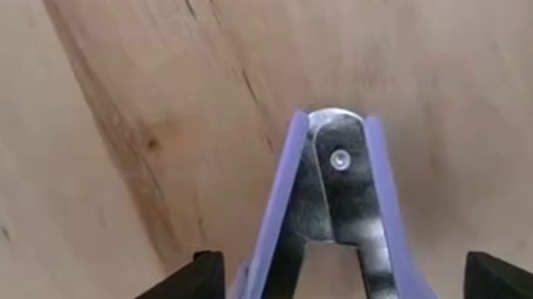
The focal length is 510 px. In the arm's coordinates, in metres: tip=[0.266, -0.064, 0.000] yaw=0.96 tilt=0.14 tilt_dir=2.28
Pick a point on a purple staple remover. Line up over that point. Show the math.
Purple staple remover: pixel (332, 203)
Going straight down, the gripper lands at: (350, 279)
Error right in the picture ≈ -0.004 m
Error up in the picture ≈ 0.017 m
Picture right, in the arm's axes = (cos(yaw), sin(yaw)) = (cos(0.96), sin(0.96)) = (0.574, 0.819)
Picture up, in the arm's axes = (-sin(yaw), cos(yaw)) = (-0.819, 0.574)
Move = error right × picture right + error up × picture up = -0.004 × (0.574, 0.819) + 0.017 × (-0.819, 0.574) = (-0.016, 0.006) m
Goal = tip + move = (0.266, -0.064) + (-0.016, 0.006) = (0.250, -0.058) m
Length of the move = √((-0.016)² + 0.006²) = 0.017 m
Already lined up (within 0.02 m)? 0.017 < 0.02, so yes
